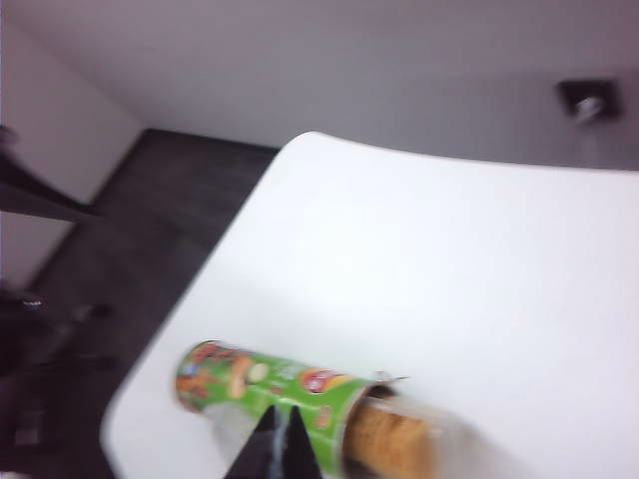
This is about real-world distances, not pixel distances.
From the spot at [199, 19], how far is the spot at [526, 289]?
1.19 m
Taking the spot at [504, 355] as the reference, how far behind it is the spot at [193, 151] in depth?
2.26 m.
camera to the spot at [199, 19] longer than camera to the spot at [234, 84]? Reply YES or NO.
NO
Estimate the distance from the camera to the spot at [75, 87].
2.53 m, roughly.
